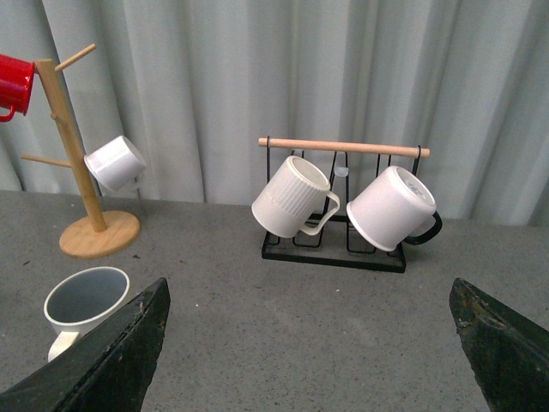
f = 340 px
(1) Find the real distance, not the image one, between the spot at pixel column 129, row 63 and the spot at pixel column 389, row 351.
Solution: They're about 60.1 centimetres apart.
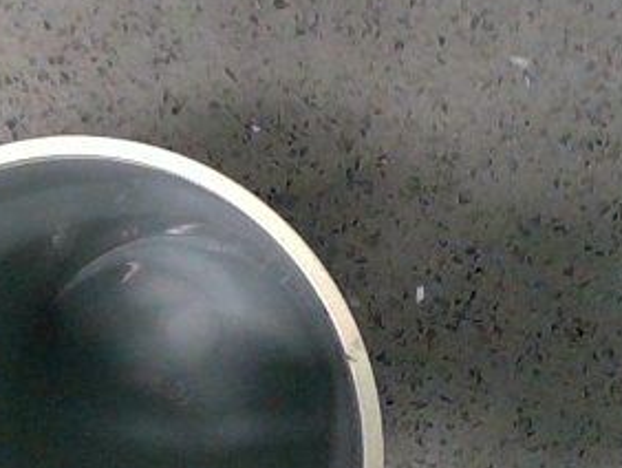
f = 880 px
(2) Find the real distance, not the image one, between the spot at pixel column 424, row 7 and the spot at pixel column 261, row 462.
Solution: They're about 11.5 centimetres apart.
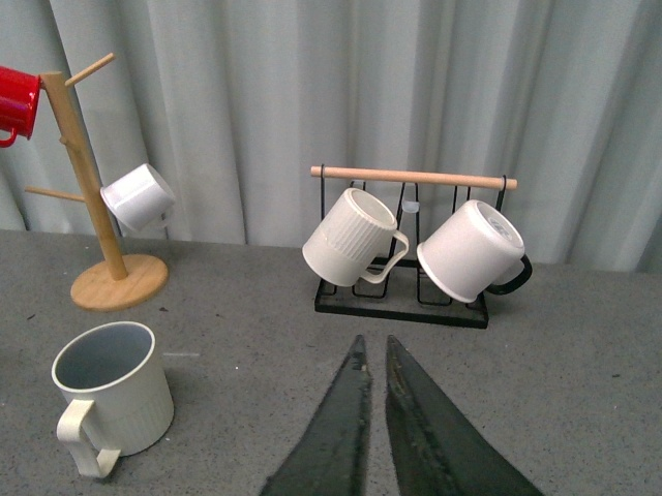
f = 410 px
(3) Find the real distance, not the image one, between the spot at pixel column 360, row 75 and the spot at pixel column 278, row 219.
Solution: They're about 25.4 centimetres apart.
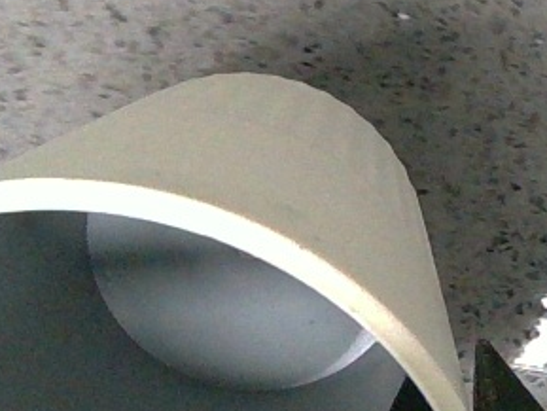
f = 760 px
(4) Find the real distance, not the image one, between the spot at pixel column 402, row 351 and the spot at pixel column 436, row 211.
Solution: They're about 11.2 centimetres apart.
